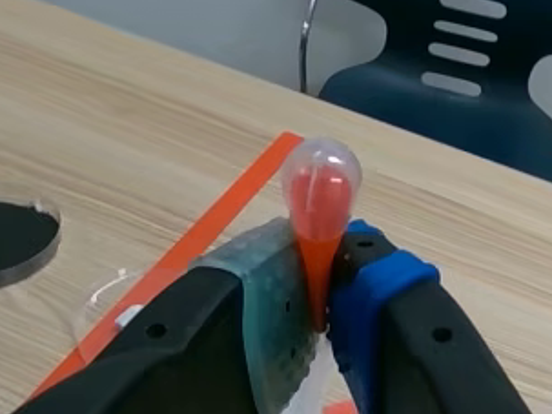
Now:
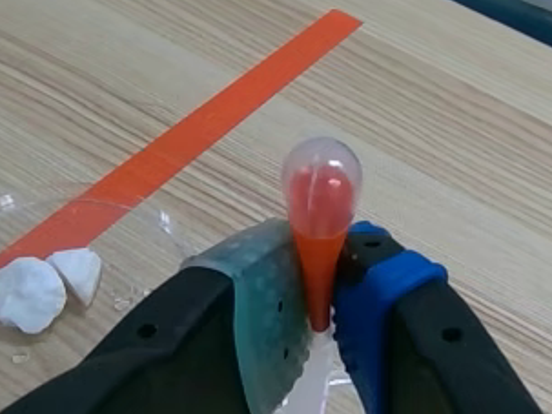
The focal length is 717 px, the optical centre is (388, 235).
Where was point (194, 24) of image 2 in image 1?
[196, 154]
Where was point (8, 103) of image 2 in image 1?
[93, 218]
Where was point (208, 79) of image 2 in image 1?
[212, 189]
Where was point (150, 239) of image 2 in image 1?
hidden
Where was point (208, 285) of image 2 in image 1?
on the gripper
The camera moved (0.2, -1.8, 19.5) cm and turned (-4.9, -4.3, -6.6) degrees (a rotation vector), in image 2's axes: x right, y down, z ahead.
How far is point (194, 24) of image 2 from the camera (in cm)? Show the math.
Same point in image 1: (196, 154)
Lens distortion: small
Without the rotation = (196, 154) rotated by (4.9, 4.3, 6.6) degrees = (264, 75)
Shift in x = 264 - 194 = 70 px
Pixels from centre = 264 - 388 = -124 px
Depth = (focal length × move right - pixels from centre × move ahead) / shift = (717 × 0.2 - (-124) × 19.5) / 70 = (143.4 - (-2418)) / 70 = 2561.4 / 70 = 36.6 cm
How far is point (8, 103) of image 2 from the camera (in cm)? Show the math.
Same point in image 1: (93, 218)
Lens distortion: small
Without the rotation = (93, 218) rotated by (4.9, 4.3, 6.6) degrees = (159, 128)
Shift in x = 159 - 8 = 151 px
Pixels from centre = 159 - 388 = -229 px
Depth = (focal length × move right - pixels from centre × move ahead) / shift = (717 × 0.2 - (-229) × 19.5) / 151 = (143.4 - (-4465.5)) / 151 = 4608.9 / 151 = 30.5 cm
